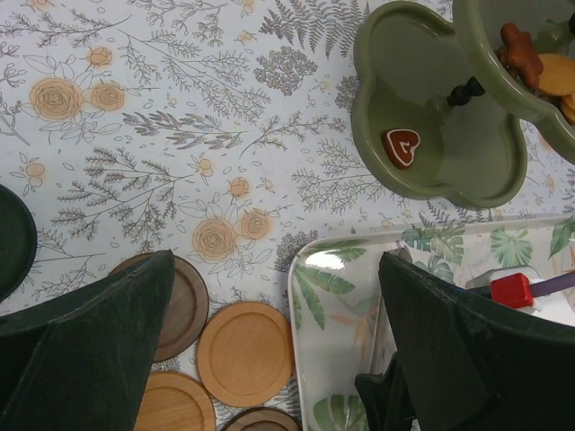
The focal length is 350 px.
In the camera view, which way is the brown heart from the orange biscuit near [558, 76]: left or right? Left.
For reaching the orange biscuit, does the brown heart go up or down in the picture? Up.
